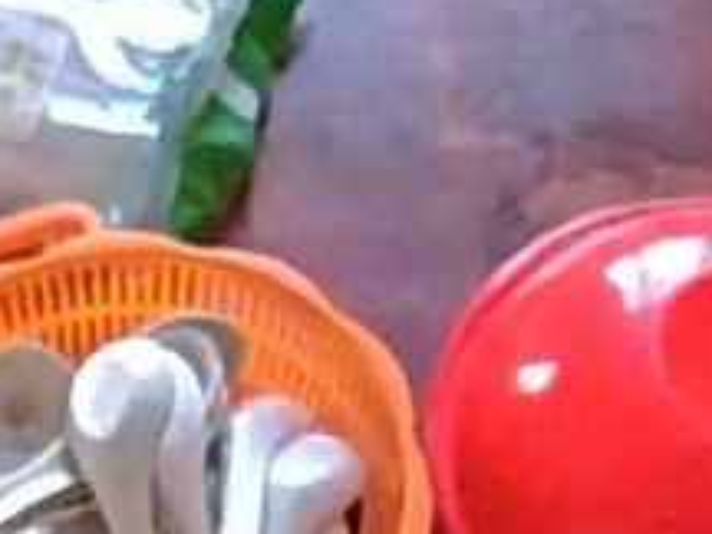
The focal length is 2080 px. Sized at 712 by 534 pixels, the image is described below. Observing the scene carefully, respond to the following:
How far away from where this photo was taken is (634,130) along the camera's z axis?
0.992 metres

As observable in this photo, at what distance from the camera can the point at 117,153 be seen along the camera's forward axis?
36.37 inches

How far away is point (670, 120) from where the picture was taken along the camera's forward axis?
99.8 cm

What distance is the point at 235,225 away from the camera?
3.118 feet

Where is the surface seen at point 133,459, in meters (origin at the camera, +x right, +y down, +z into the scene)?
(-0.084, 0.073, 0.789)

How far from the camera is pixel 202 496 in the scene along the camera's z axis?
791 millimetres

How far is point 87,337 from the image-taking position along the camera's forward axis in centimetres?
84.3

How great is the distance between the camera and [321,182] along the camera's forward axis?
0.968m

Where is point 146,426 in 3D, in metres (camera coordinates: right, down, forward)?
(-0.079, 0.061, 0.791)

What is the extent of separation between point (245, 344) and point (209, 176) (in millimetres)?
119

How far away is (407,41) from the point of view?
102.3cm

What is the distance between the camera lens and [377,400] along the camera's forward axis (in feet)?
2.705

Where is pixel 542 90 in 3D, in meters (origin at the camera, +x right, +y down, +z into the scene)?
(0.090, -0.085, 1.006)
